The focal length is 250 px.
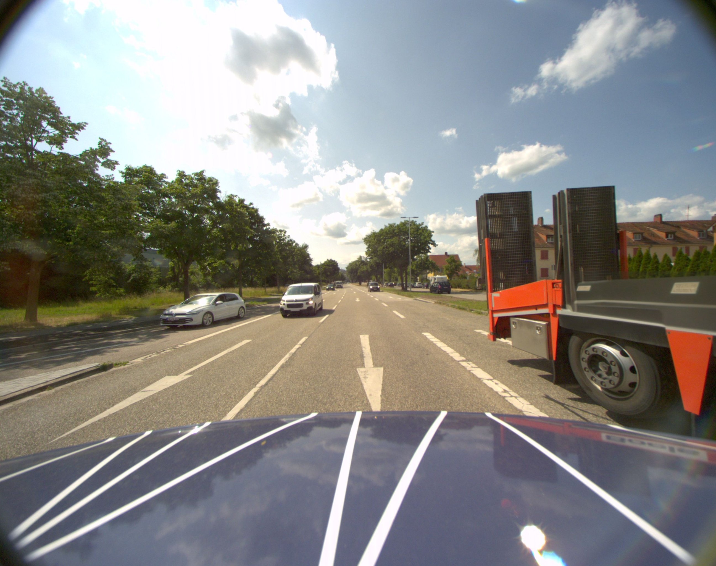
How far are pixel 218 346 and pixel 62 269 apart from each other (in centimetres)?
2948

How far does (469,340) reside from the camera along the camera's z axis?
687 centimetres

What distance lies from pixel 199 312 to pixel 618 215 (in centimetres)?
1300

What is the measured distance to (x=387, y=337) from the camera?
7625 millimetres

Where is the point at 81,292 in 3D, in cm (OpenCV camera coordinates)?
(-2796, 66, 2528)

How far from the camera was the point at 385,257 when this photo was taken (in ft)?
125

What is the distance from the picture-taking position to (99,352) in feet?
24.0

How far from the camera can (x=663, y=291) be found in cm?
399

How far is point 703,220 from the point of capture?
41.8m

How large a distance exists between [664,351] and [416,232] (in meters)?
34.4

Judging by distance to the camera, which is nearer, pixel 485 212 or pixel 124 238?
pixel 485 212

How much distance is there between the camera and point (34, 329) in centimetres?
1065

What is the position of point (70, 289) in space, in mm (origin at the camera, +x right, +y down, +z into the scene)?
(-28247, 331, 24611)

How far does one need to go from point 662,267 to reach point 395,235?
25.7 m

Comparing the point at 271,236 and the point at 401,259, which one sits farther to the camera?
the point at 401,259

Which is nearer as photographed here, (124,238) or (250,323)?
(250,323)

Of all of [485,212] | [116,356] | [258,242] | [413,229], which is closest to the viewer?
[485,212]

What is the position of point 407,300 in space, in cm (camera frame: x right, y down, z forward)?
(417, 127, 2180)

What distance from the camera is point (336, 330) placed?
365 inches

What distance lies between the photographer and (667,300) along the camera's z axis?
13.0 feet

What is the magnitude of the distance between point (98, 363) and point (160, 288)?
1642 inches

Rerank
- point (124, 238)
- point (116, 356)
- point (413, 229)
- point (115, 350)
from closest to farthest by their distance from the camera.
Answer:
point (116, 356) → point (115, 350) → point (124, 238) → point (413, 229)

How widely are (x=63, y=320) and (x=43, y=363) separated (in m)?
10.3
